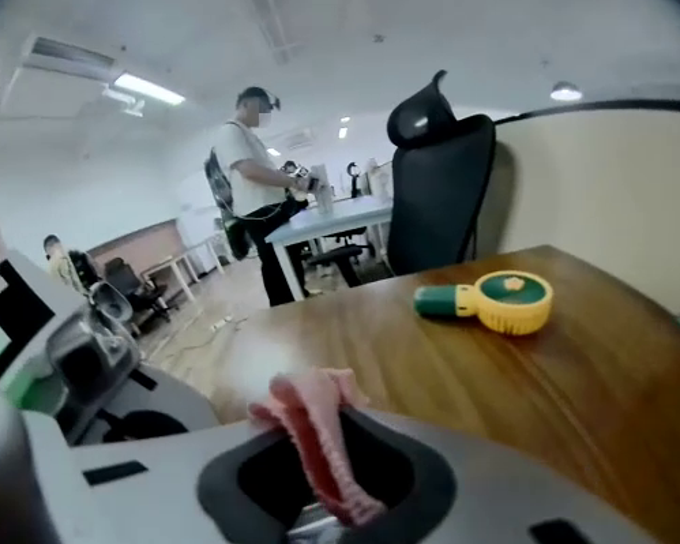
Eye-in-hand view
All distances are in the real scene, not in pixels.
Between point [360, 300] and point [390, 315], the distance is 0.063 m.
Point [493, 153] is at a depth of 0.349 m.
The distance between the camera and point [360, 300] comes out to 0.306 m.
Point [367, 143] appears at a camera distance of 3.744 m.
